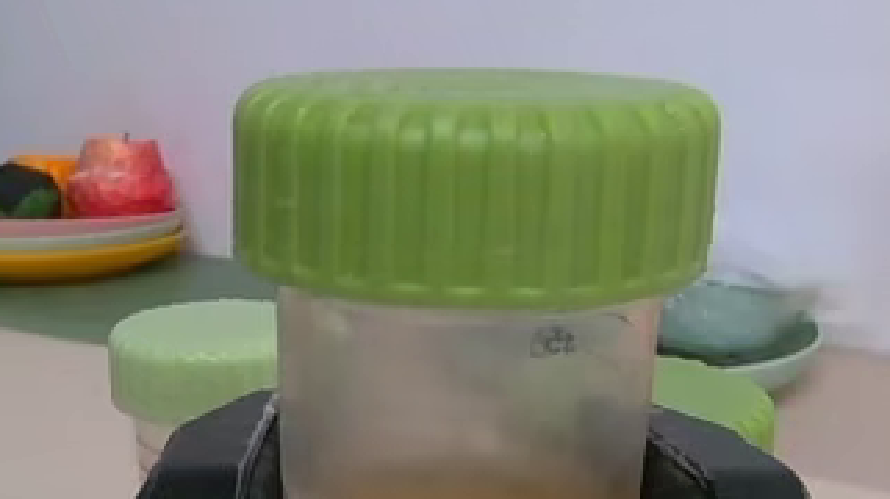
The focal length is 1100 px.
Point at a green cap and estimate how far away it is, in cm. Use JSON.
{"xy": [436, 189], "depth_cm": 6.3}
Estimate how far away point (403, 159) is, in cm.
6.4
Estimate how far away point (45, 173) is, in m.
0.765
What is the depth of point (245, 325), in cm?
17.0
